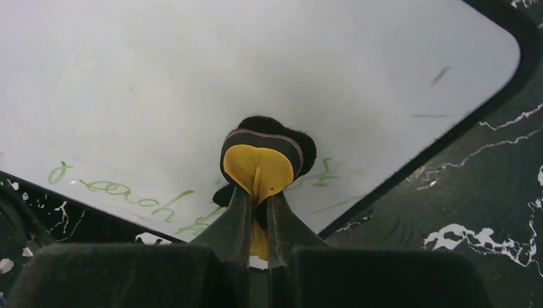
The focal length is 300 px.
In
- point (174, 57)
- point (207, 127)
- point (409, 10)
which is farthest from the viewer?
point (207, 127)

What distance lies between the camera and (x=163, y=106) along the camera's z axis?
0.433ft

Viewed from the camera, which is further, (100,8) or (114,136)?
(114,136)

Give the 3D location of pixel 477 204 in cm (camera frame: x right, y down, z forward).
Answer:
(13.6, 3.3, 20.1)

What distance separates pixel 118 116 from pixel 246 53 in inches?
2.82

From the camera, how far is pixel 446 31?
0.317 feet

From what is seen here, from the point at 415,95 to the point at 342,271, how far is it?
97 mm

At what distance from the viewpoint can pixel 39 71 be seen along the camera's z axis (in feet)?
0.419

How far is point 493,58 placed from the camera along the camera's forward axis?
3.94 inches

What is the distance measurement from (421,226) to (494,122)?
81mm

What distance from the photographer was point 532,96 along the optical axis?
0.618 feet

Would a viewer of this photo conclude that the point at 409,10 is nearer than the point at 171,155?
Yes

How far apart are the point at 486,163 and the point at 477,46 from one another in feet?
0.423

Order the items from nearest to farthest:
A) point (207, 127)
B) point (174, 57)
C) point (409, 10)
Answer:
point (409, 10)
point (174, 57)
point (207, 127)

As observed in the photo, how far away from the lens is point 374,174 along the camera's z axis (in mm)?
141

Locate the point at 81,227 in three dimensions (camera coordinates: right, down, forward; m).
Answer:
(-0.167, 0.065, 0.260)

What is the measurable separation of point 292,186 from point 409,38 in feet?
0.277

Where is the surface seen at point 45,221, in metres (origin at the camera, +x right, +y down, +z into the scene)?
(-0.205, 0.061, 0.267)

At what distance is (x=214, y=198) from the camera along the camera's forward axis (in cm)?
17.1

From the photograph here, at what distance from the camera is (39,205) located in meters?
0.266

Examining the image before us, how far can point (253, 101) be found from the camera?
0.123 m

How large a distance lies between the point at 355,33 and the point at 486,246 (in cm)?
18.4

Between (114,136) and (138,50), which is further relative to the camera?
(114,136)
